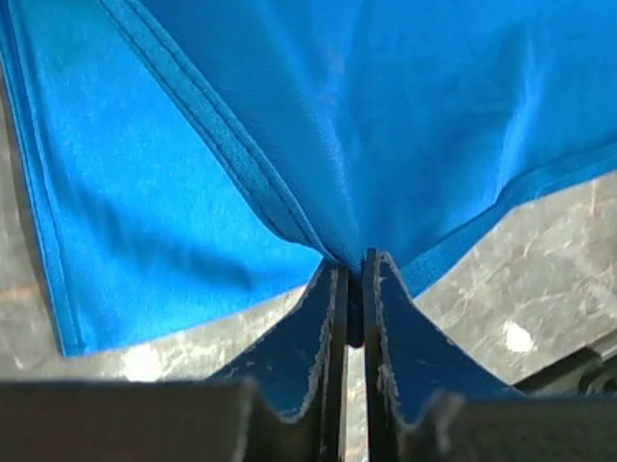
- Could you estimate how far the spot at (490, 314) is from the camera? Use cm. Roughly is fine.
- 42cm.
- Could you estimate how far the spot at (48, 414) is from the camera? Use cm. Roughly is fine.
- 4cm.
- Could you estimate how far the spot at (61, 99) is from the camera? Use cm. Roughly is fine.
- 22cm.
